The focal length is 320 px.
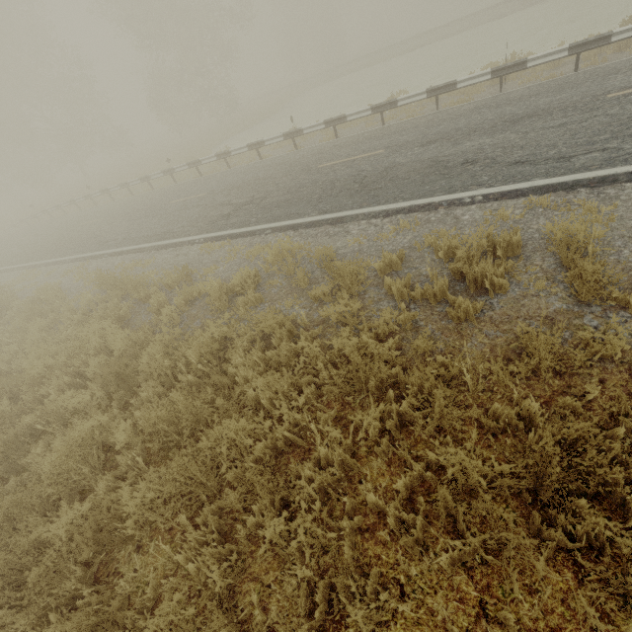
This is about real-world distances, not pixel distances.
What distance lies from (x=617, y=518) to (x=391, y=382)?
2216 mm

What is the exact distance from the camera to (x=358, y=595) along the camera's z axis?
242 cm

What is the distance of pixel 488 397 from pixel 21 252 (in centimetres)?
2290

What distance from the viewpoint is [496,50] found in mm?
20500

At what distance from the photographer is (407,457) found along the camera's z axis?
3121 mm

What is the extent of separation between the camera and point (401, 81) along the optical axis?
2338 centimetres

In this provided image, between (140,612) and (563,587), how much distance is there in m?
3.58

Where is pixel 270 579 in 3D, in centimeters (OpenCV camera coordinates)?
(-42, 242, 290)

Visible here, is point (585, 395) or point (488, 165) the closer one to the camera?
point (585, 395)

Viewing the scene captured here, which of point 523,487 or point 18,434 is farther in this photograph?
point 18,434

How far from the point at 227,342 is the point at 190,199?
32.3 feet

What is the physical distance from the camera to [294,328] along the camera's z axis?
5016 mm

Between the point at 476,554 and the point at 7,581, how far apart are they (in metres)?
4.66

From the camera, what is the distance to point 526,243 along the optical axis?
4863 millimetres

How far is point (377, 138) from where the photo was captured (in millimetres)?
10883

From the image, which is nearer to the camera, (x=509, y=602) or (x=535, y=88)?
(x=509, y=602)

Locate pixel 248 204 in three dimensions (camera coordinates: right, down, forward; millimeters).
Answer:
(-2169, -3562, 10133)

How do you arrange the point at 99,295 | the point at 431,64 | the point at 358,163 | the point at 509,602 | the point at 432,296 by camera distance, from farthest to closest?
1. the point at 431,64
2. the point at 358,163
3. the point at 99,295
4. the point at 432,296
5. the point at 509,602

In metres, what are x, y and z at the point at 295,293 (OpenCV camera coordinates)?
(-0.38, -0.42, 5.91)

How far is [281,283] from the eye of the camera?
6.27 metres

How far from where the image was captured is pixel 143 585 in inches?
126

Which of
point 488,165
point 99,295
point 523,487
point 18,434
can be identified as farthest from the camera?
point 99,295
